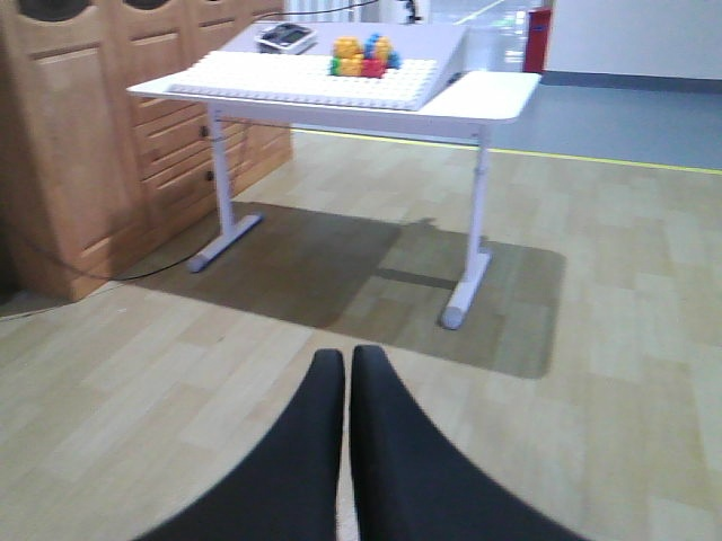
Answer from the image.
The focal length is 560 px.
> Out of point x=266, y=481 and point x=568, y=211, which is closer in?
point x=266, y=481
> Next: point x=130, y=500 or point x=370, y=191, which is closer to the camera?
point x=130, y=500
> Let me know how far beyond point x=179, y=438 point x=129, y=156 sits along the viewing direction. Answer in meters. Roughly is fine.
0.6 m
